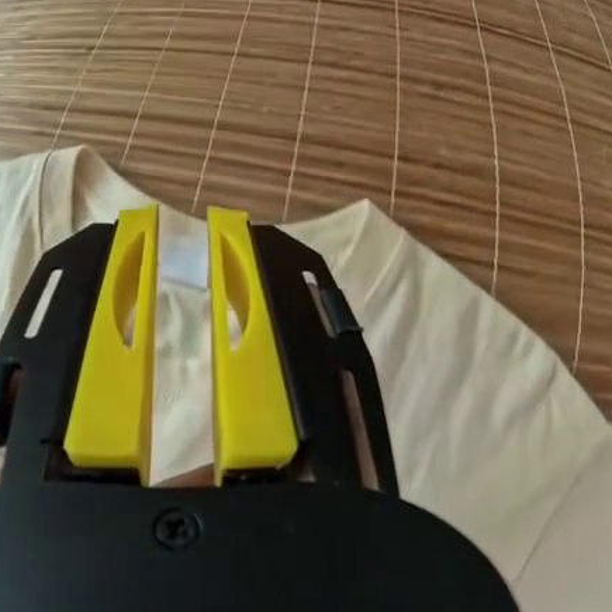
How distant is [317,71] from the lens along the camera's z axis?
244mm

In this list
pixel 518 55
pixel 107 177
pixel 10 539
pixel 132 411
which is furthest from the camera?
pixel 518 55

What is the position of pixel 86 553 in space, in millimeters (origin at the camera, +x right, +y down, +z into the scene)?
(-26, 35, 42)

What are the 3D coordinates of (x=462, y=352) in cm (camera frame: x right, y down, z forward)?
(9.0, 2.8, 22.4)

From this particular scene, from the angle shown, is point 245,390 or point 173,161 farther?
point 173,161

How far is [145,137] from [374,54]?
6.99 inches

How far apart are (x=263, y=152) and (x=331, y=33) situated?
0.384ft

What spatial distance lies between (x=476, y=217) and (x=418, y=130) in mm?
67

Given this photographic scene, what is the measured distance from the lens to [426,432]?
0.219 metres

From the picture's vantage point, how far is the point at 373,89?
244 millimetres

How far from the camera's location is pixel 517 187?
9.50 inches

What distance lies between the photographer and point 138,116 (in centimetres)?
23.0

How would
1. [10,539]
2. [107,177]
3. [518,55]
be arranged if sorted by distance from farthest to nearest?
[518,55] > [107,177] > [10,539]

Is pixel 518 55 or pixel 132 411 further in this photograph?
pixel 518 55

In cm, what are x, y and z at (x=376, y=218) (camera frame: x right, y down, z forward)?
(4.1, -4.7, 21.8)

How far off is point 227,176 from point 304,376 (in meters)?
0.183

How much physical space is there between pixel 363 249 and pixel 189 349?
11.1cm

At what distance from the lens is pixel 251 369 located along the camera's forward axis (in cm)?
7.7

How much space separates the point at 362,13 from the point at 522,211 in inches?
7.41

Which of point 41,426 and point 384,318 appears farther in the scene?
point 384,318

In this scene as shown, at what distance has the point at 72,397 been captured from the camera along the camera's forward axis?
0.062 meters

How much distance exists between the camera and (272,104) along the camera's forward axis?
23.8 cm

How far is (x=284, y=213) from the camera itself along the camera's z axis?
0.228 metres
